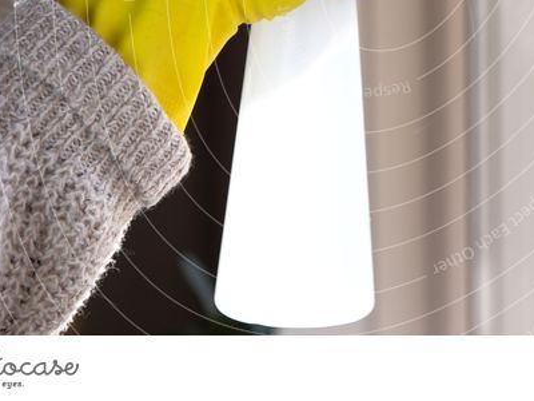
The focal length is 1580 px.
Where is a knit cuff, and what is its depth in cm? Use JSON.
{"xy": [86, 102], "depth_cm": 67.2}
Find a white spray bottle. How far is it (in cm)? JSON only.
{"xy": [307, 102], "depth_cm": 69.9}
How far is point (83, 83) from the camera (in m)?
0.67
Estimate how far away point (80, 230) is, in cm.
66.8
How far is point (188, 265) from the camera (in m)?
0.77
